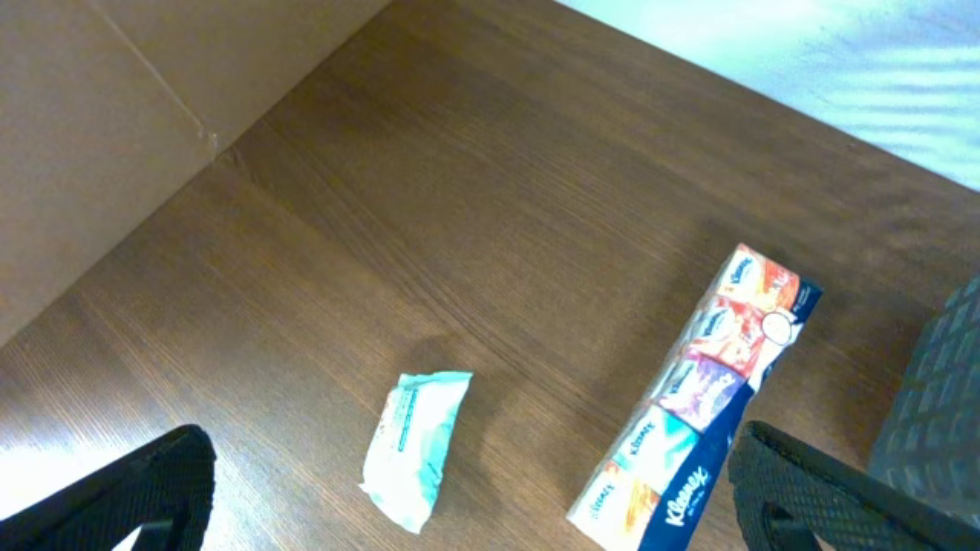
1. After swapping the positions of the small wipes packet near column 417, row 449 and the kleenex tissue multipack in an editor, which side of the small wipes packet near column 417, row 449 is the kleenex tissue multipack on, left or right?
Left.
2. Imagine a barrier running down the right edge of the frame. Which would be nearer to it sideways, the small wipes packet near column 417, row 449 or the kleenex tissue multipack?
The kleenex tissue multipack.
